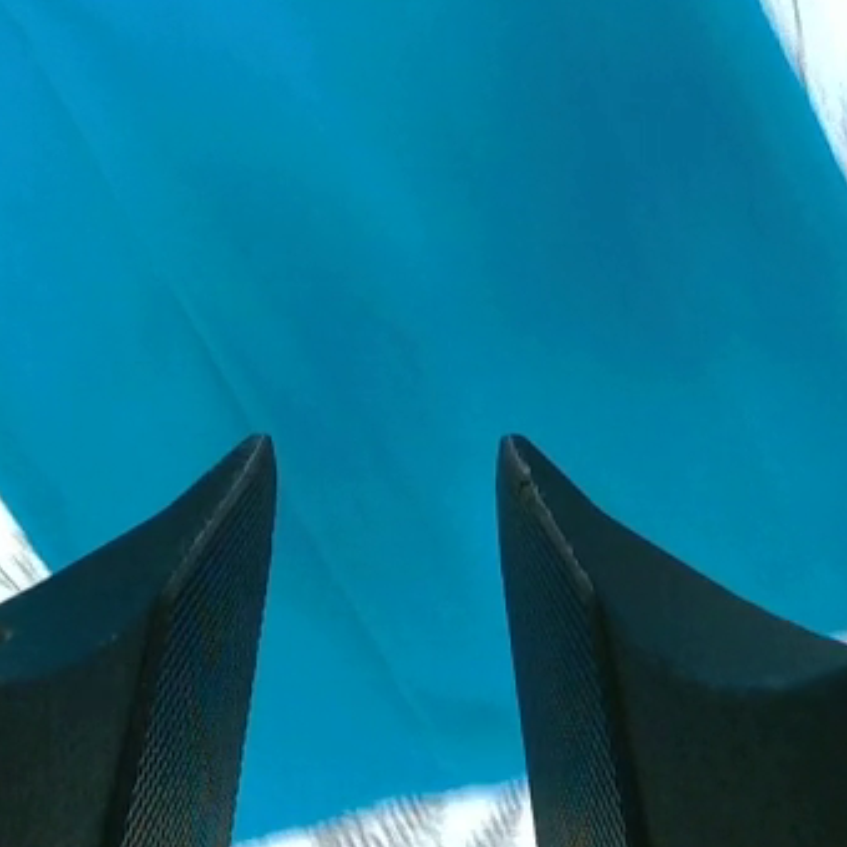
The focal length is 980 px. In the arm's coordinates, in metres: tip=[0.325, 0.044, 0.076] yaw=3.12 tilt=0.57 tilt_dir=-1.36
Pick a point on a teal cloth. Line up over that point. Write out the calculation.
Teal cloth: at (317, 85)
Spot straight below the gripper: (429, 332)
Offset right in the picture ≈ -0.022 m
Offset up in the picture ≈ 0.051 m
Picture right, in the arm's axes = (cos(yaw), sin(yaw)) = (cos(3.12), sin(3.12)) = (-1.000, 0.022)
Picture up, in the arm's axes = (-sin(yaw), cos(yaw)) = (-0.022, -1.000)
Move = offset right · picture right + offset up · picture up = -0.022 · (-1.000, 0.022) + 0.051 · (-0.022, -1.000) = (0.021, -0.051) m
Target = tip + move = (0.325, 0.044) + (0.021, -0.051) = (0.346, -0.007) m
Distance to move = √(0.021² + (-0.051)²) = 0.055 m
Lined up to begin with (within 0.02 m)? 0.055 ≥ 0.02, so no
